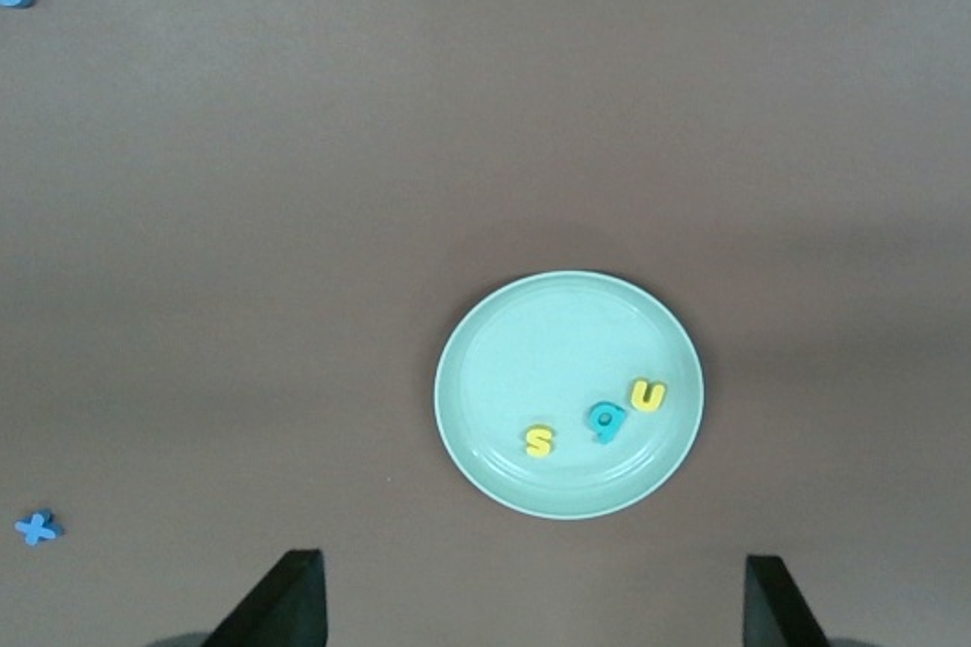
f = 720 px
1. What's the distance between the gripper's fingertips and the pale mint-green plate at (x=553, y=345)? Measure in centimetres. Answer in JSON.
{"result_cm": 37.2}
